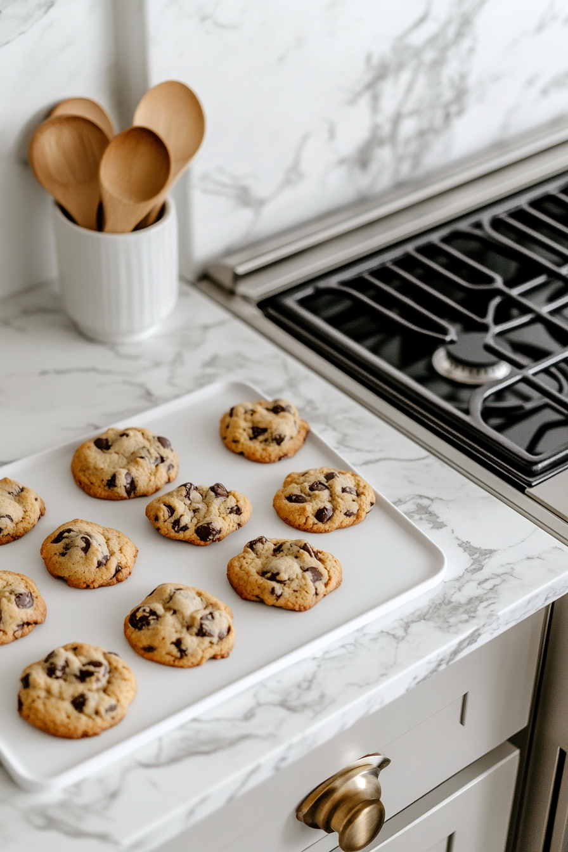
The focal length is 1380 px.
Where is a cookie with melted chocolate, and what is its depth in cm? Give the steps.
Pixel: (180, 626)
Opposite edges: (124, 623), (233, 629)
Size in the image = sqrt((233 - 124)^2 + (629 - 623)^2) = 109 px
Real size ≈ 7.8 cm
Distance from the camera = focal length * real size / size in the image = 1380 * 7.8 / 109 = 98.8 cm
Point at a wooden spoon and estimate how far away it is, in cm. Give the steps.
Pixel: (173, 126)
Opposite edges: (151, 223), (173, 80)
Size in the image = sqrt((173 - 151)^2 + (223 - 80)^2) = 145 px
Real size ≈ 13.0 cm
Distance from the camera = focal length * real size / size in the image = 1380 * 13.0 / 145 = 123.7 cm
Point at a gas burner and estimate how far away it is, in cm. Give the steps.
Pixel: (469, 361)
Opposite edges: (433, 354), (511, 369)
Size in the image = sqrt((511 - 433)^2 + (369 - 354)^2) = 79 px
Real size ≈ 7.1 cm
Distance from the camera = focal length * real size / size in the image = 1380 * 7.1 / 79 = 124.0 cm
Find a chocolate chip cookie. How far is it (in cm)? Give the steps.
Pixel: (76, 691)
Opposite edges: (18, 702), (135, 679)
Size in the image = sqrt((135 - 18)^2 + (702 - 679)^2) = 119 px
Real size ≈ 8.2 cm
Distance from the camera = focal length * real size / size in the image = 1380 * 8.2 / 119 = 95.1 cm
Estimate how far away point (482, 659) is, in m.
1.080
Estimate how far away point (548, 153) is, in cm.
156.2
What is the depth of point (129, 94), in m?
1.278
